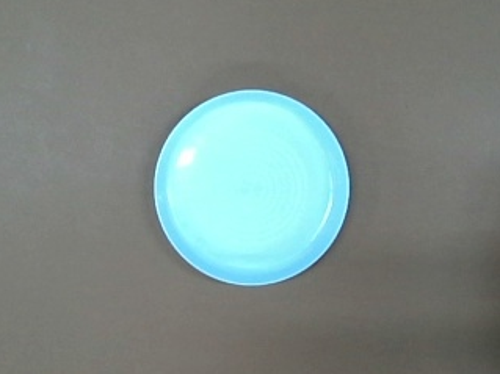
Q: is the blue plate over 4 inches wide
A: yes
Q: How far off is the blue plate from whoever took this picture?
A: Approximately 23.3 inches.
